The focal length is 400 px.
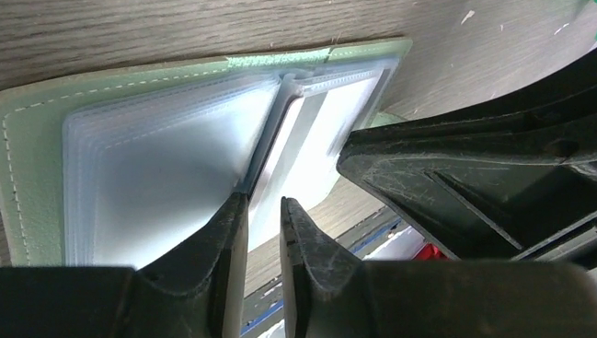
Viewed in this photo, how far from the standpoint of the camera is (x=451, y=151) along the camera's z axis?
0.154m

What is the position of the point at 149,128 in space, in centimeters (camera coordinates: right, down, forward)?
(-3.9, -1.1, 10.1)

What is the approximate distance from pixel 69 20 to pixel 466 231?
16.6cm

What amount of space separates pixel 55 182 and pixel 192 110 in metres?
0.039

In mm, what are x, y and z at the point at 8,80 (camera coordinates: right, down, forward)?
(-56, -17, 72)

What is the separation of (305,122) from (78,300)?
0.395 feet

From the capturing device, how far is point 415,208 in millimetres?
175

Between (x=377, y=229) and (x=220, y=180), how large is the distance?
291 millimetres

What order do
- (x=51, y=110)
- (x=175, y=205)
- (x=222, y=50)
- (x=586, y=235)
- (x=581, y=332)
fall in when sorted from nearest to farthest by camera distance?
(x=581, y=332), (x=51, y=110), (x=222, y=50), (x=175, y=205), (x=586, y=235)

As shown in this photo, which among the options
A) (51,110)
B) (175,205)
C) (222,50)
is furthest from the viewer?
(175,205)

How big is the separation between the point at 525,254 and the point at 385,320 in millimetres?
153

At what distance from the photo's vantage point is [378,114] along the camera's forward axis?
0.686 ft

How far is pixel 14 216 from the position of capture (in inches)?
3.64

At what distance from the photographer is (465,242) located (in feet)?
0.586

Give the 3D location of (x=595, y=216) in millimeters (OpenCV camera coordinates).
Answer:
(103, 16, 146)

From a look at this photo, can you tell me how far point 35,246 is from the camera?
4.06 inches

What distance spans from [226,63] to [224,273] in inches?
2.35

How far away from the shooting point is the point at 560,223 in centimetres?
15.2

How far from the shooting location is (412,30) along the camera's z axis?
0.175 meters

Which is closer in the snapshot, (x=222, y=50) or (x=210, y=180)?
(x=222, y=50)

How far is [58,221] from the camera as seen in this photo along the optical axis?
0.335ft

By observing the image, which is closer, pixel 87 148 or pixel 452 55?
pixel 87 148
